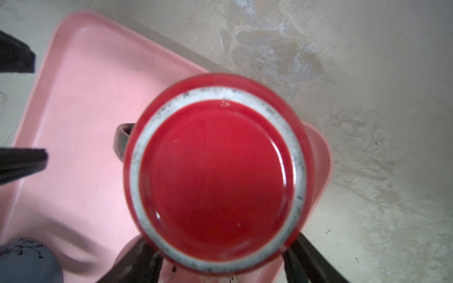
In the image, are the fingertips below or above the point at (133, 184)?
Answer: In the image, the fingertips are below the point at (133, 184).
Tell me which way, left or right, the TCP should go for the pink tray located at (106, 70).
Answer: left
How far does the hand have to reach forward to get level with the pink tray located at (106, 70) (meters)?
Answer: Roughly 0.102 meters.
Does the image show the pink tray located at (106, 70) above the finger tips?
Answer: Yes.
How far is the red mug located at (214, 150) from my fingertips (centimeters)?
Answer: The fingertips are 5.5 centimeters from the red mug located at (214, 150).
